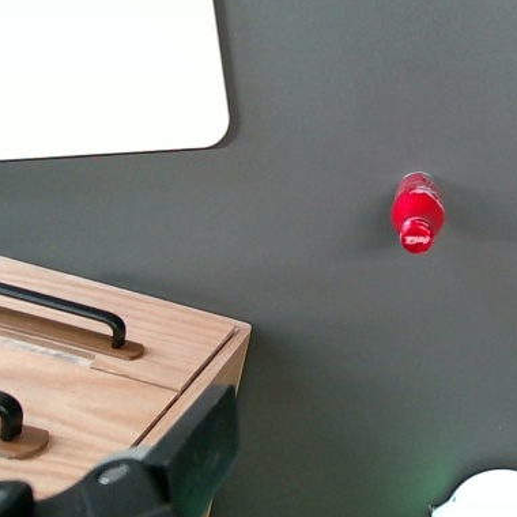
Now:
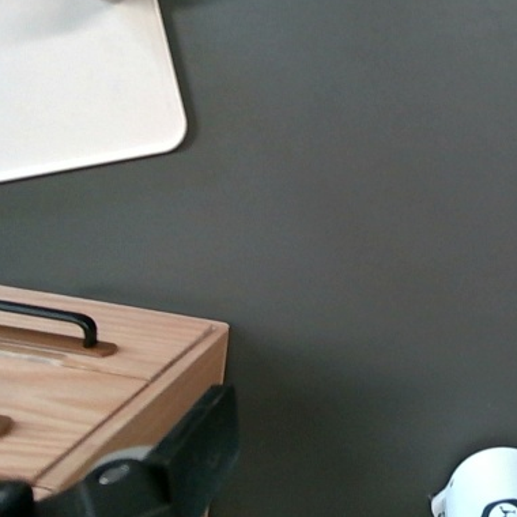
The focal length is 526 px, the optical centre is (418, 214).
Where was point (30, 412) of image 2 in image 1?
[65, 425]
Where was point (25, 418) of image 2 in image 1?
[60, 432]
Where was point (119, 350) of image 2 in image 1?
[146, 352]
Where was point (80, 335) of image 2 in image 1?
[108, 333]
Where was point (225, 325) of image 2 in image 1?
[247, 327]
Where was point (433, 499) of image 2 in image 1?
[434, 511]
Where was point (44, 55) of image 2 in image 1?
[86, 32]
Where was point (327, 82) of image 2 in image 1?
[379, 95]
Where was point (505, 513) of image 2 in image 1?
out of view
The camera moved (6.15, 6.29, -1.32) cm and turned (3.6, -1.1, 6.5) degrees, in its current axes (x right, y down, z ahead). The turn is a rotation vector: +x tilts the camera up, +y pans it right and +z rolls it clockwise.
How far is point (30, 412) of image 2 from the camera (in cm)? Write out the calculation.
In image 1: (65, 425)
Lens distortion: too large to triangulate
Estimated depth ≈ 41.1 cm
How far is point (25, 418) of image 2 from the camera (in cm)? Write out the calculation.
In image 1: (60, 432)
Lens distortion: too large to triangulate
Estimated depth ≈ 40.4 cm
